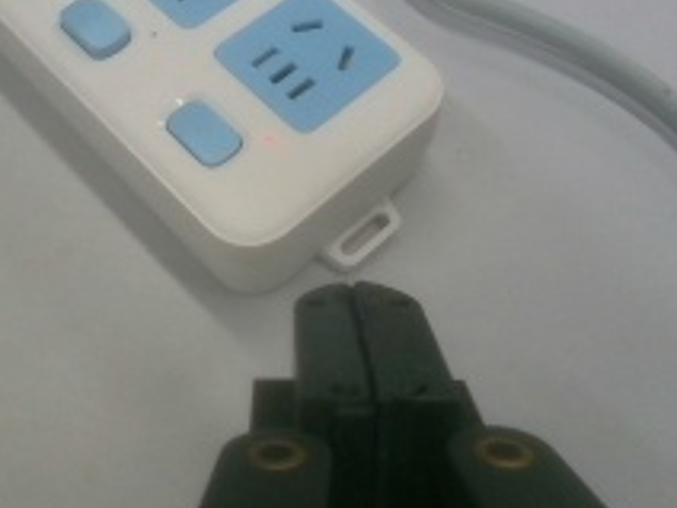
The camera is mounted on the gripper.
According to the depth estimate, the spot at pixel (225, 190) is 0.16 metres from the camera.
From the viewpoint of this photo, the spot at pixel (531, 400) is 0.17 metres away.
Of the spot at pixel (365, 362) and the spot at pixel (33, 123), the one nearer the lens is the spot at pixel (365, 362).
